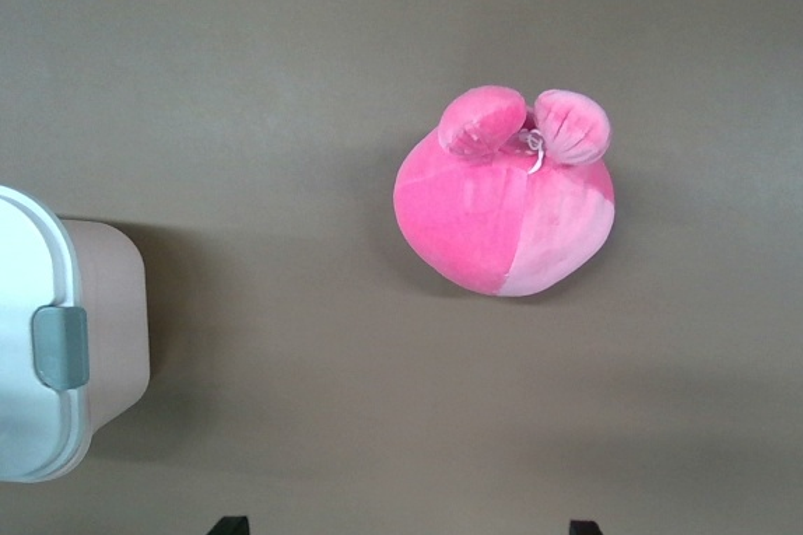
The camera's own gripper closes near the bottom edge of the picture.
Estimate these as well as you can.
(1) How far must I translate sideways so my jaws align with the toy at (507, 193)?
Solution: right 54 millimeters
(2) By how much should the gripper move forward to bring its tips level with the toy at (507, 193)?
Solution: 245 millimeters
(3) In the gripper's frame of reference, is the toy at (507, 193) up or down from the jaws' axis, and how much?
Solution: up 136 millimeters
